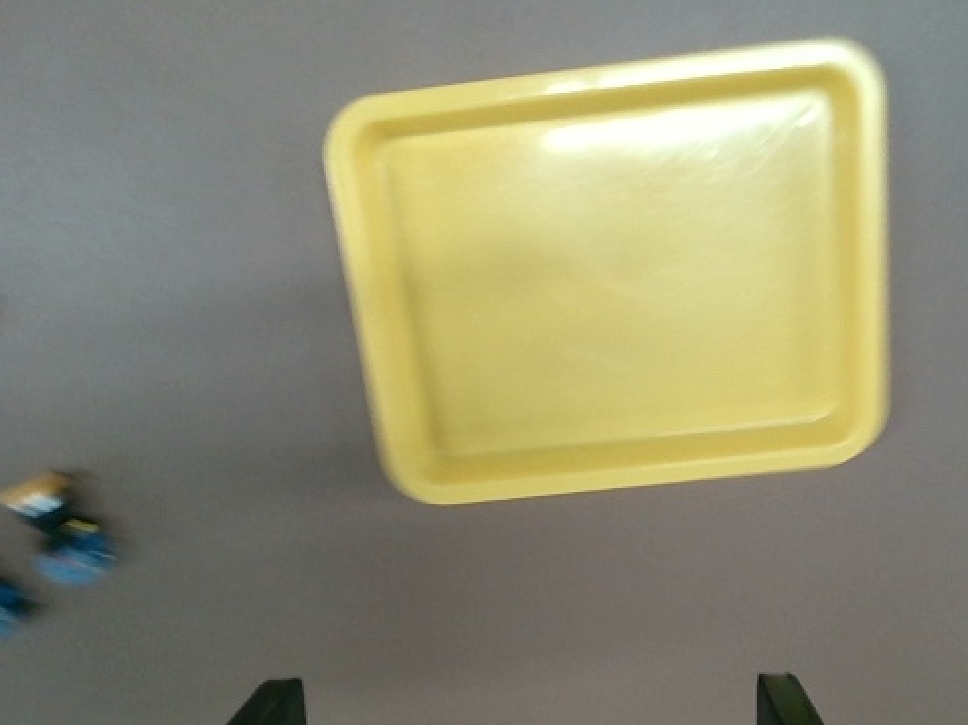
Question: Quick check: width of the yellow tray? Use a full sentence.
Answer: Edge to edge, the yellow tray spans 335 mm.

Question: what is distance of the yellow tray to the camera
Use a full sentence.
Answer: From where the picture was taken, the yellow tray is about 501 mm away.

